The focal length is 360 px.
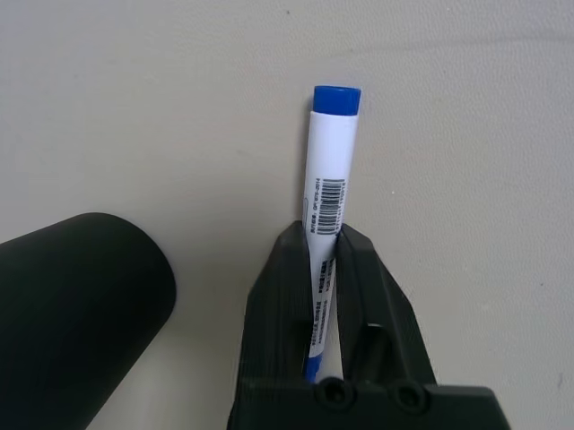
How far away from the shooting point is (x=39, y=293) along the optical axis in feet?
0.328

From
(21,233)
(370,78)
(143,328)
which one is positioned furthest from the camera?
(21,233)

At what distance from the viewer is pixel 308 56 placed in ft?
0.373

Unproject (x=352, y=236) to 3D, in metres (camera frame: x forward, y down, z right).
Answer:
(0.112, 0.006, 0.021)

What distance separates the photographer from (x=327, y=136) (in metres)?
0.107

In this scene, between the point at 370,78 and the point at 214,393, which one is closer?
the point at 370,78

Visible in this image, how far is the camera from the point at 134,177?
0.145 metres

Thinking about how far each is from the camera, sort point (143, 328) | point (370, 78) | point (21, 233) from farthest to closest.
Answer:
point (21, 233) > point (143, 328) > point (370, 78)

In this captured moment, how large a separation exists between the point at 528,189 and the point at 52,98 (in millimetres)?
178

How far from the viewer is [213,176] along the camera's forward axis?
0.136 metres

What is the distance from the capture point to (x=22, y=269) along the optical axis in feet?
0.339

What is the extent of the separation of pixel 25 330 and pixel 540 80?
0.520ft

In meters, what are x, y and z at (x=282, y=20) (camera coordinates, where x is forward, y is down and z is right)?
(0.112, -0.063, -0.002)

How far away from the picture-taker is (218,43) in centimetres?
11.9

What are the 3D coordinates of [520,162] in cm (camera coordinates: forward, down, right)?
(11.0, -1.7, 7.3)

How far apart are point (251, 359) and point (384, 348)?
3.0 cm

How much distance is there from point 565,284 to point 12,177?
0.229 m

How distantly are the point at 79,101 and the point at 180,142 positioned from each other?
0.045m

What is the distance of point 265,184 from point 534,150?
8.8 cm

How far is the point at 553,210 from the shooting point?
0.370 feet

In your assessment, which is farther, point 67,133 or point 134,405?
point 134,405

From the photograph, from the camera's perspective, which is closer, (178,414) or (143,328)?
(143,328)

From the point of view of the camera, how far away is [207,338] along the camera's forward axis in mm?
167
